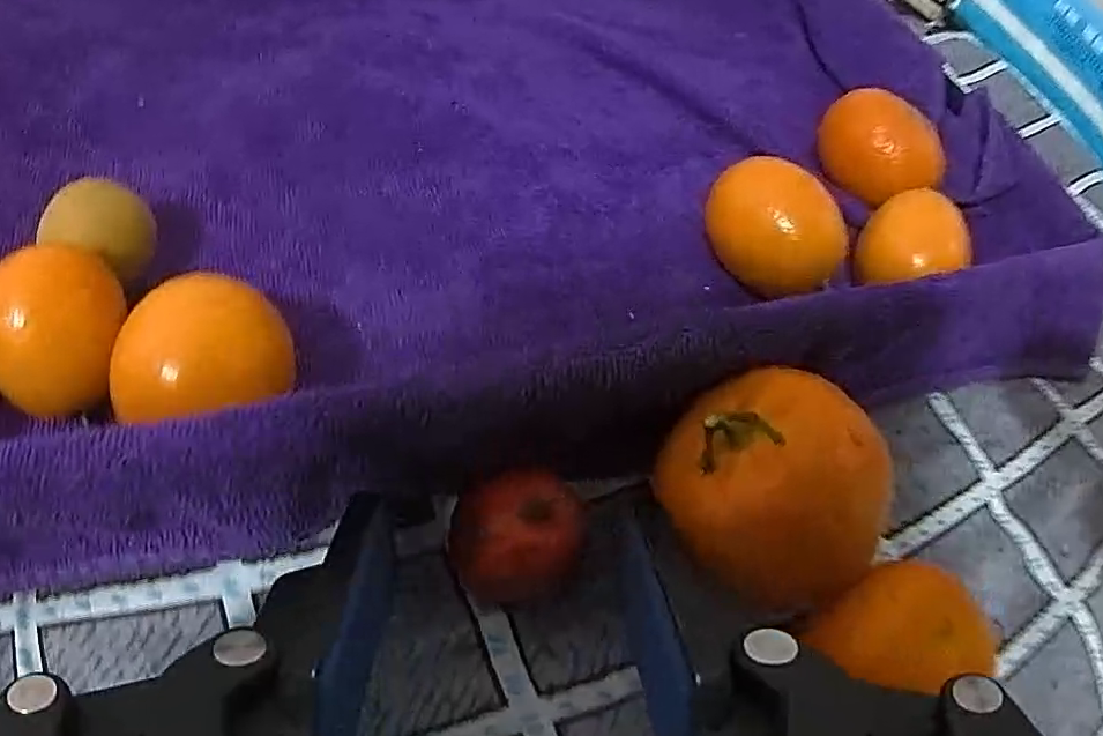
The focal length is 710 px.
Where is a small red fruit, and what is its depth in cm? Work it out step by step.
Location: (516, 532)
Endpoints: (449, 557), (586, 517)
Size in the image = √((586 − 449)² + (557 − 517)²) = 143 px
Real size ≈ 2.4 cm
Distance = focal length × real size / size in the image = 710 × 2.4 / 143 = 11.9 cm
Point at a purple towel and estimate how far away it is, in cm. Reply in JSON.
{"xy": [401, 133], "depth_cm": 19.0}
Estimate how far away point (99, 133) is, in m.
0.172
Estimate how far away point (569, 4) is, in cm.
25.0
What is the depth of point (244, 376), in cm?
11.0
